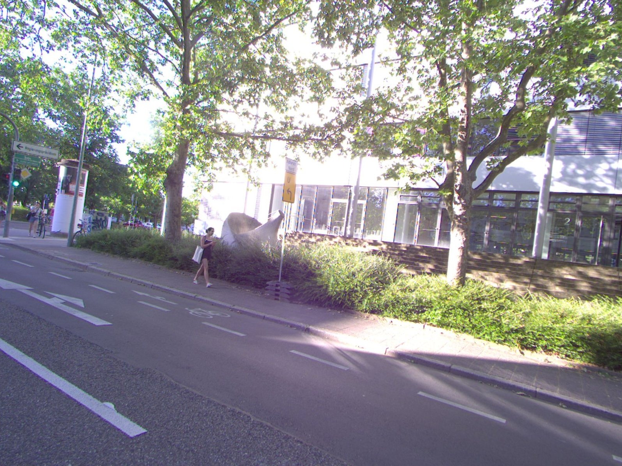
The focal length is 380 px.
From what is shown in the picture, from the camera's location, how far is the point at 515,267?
14.2 meters

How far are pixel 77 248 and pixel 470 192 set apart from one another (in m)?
15.2

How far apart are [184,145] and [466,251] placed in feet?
33.6

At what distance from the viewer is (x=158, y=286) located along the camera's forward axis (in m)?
9.99

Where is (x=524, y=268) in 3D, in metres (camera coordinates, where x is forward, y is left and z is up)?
(14.05, -7.86, -1.28)

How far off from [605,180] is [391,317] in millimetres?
14751

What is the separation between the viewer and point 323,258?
1020 centimetres

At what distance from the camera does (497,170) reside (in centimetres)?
855

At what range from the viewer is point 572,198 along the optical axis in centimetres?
2173

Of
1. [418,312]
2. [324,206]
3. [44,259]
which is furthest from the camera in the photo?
[324,206]

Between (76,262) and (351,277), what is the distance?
9.02 m

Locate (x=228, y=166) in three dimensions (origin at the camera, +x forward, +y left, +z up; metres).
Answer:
(16.32, 3.47, 2.70)

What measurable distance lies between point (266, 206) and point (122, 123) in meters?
14.2

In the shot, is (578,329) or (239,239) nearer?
(578,329)

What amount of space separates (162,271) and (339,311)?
649 cm

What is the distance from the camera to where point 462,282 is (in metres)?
8.39

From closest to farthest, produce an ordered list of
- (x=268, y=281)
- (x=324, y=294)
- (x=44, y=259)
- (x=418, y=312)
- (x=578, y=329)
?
(x=578, y=329) < (x=418, y=312) < (x=324, y=294) < (x=268, y=281) < (x=44, y=259)

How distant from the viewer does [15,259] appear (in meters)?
11.7

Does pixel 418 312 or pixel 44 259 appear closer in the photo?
pixel 418 312

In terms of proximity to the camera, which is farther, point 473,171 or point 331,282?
point 331,282

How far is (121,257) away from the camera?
14368mm

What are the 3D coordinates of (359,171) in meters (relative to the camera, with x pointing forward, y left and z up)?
(19.46, -2.46, 3.00)

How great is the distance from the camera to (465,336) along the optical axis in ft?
25.0
